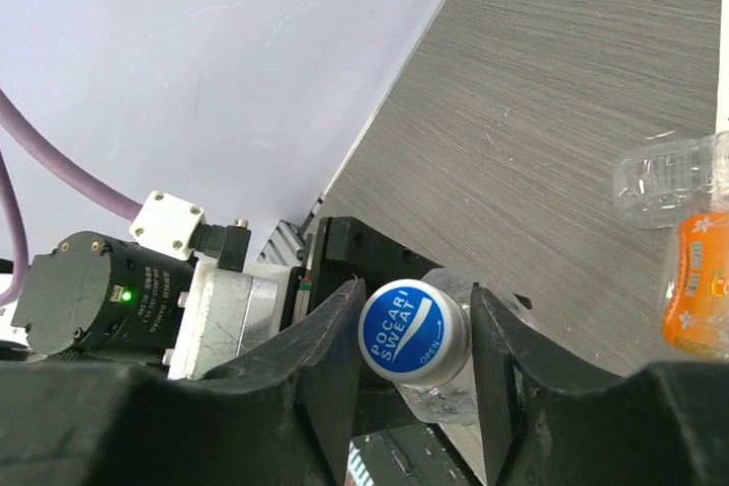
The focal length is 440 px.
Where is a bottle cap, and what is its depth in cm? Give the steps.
Position in the image: (415, 326)
Edges: (414, 279), (414, 385)
Apparent size = 385 − 279 = 106 px
Physical size ≈ 3.0 cm
Depth = focal length × physical size ÷ apparent size = 440 × 3.0 ÷ 106 = 12.5 cm
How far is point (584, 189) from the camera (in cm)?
44.7
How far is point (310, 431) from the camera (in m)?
0.075
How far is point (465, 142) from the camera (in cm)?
57.3
